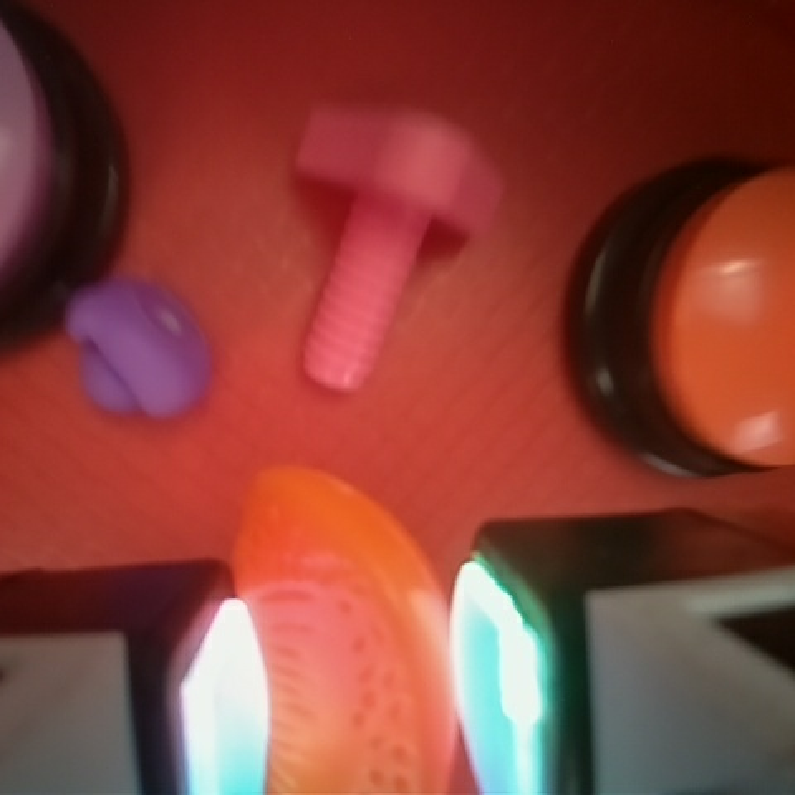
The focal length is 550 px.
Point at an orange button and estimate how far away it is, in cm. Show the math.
Location: (772, 297)
Edges: (763, 466), (779, 170)
Size in the image = sqrt((779 - 763)**2 + (466 - 170)**2) = 296 px
Actual size ~ 7.1 cm
Distance = focal length * actual size / size in the image = 550 * 7.1 / 296 = 13.2 cm
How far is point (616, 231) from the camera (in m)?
0.137
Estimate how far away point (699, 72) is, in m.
0.142
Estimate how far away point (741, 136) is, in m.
0.147
